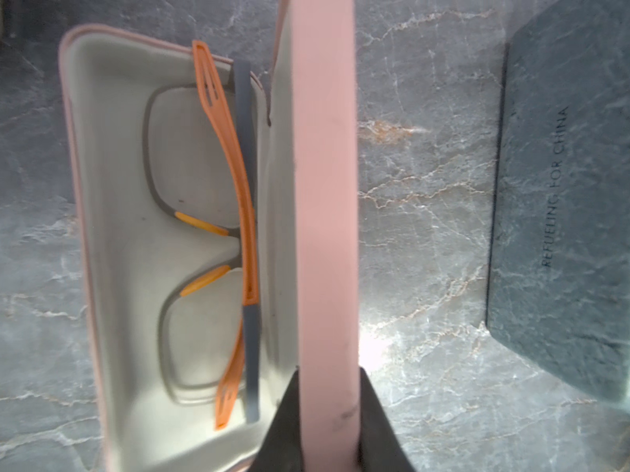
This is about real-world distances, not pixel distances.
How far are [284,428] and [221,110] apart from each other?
0.113 m

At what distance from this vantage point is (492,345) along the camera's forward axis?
0.522 ft

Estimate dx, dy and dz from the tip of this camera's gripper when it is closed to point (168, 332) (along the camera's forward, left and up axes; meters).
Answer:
(0.033, 0.072, 0.006)

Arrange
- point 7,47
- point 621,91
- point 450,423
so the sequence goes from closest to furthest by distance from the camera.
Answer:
point 621,91, point 7,47, point 450,423

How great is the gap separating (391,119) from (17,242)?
0.179 metres

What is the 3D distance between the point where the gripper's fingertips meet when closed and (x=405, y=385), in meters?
0.082

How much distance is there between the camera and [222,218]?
12.6cm

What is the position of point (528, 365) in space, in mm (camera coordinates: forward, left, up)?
(165, -135, -77)

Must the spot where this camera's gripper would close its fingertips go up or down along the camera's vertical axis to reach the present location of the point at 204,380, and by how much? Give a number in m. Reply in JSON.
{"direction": "down", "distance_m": 0.018}

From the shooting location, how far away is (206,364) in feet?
0.436

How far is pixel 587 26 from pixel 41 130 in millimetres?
227

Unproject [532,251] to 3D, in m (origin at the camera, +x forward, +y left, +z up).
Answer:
(0.126, -0.106, -0.007)

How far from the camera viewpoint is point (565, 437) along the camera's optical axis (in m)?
0.175

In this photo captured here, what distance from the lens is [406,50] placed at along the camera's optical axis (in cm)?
13.3

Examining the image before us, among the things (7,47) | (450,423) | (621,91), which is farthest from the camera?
(450,423)

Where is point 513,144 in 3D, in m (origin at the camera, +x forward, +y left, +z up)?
(0.135, -0.104, 0.045)

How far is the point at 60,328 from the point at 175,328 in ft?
0.163

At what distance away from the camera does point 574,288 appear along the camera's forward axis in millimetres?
109

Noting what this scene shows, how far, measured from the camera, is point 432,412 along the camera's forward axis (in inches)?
6.20

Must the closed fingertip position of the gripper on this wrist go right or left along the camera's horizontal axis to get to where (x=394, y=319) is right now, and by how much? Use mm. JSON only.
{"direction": "right", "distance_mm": 42}

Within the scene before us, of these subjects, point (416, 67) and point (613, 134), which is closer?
point (613, 134)

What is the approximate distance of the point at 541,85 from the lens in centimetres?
12.0

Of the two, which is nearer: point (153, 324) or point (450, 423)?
point (153, 324)

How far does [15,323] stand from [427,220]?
7.92 inches

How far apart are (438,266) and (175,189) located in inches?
5.53

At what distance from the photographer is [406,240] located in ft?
0.472

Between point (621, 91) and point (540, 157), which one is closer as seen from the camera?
point (621, 91)
